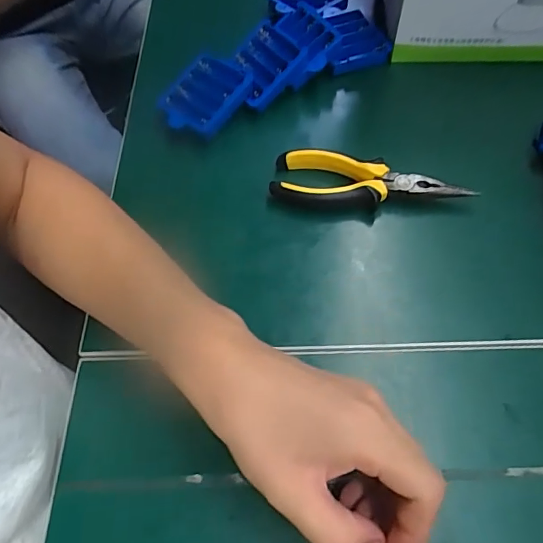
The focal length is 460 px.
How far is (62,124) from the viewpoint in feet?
2.161

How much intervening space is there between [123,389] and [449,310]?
0.765 ft

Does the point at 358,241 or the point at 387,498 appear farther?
the point at 358,241

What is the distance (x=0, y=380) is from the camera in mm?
220

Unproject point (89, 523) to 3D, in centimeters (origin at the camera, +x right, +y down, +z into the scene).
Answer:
(-10.7, 14.9, 27.3)

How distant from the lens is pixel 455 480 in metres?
0.271

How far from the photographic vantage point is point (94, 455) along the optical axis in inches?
11.33

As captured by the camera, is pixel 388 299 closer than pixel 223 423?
No

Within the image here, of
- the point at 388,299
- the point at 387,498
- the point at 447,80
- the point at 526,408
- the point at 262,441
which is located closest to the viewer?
the point at 262,441

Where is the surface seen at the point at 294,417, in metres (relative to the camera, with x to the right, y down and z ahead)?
(0.010, 0.068, 0.214)

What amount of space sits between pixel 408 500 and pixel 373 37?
41.7 centimetres

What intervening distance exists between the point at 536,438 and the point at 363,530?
141 mm

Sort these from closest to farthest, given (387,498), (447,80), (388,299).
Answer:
(387,498), (388,299), (447,80)

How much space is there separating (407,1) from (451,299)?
268mm

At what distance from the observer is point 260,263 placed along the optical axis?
0.359 m

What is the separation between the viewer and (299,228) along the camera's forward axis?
0.363 meters

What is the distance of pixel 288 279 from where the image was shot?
34.7cm

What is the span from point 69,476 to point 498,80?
48.3 centimetres

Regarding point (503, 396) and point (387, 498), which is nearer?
point (387, 498)

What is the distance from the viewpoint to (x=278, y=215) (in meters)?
0.372

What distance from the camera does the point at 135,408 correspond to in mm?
305

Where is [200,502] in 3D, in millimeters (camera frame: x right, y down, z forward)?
(-42, 136, 273)

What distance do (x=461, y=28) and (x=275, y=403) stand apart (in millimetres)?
387
